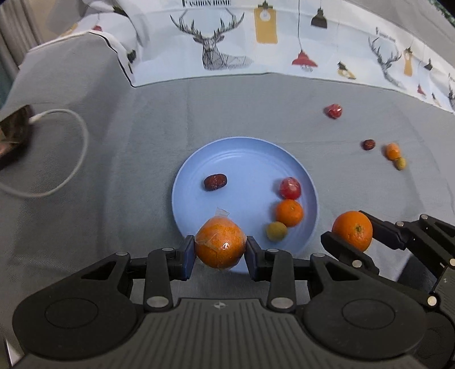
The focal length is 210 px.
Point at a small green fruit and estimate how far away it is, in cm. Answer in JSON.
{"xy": [275, 231], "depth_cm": 25.7}
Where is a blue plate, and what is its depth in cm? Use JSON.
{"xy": [244, 158], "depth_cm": 31.7}
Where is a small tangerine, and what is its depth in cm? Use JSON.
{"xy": [393, 150], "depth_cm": 33.0}
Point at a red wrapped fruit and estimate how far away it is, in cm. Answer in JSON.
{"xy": [289, 188], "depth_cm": 27.9}
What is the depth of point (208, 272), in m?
0.25
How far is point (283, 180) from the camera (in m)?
0.29
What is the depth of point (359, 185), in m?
0.31
